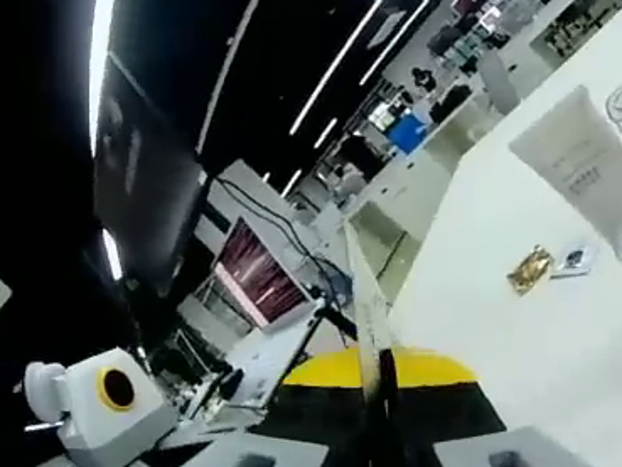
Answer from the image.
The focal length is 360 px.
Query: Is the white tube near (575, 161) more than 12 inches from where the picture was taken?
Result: no
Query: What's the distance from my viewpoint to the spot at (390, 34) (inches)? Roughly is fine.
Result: 187
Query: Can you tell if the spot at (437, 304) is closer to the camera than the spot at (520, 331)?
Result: no
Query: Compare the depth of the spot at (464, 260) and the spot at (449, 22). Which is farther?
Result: spot at (449, 22)
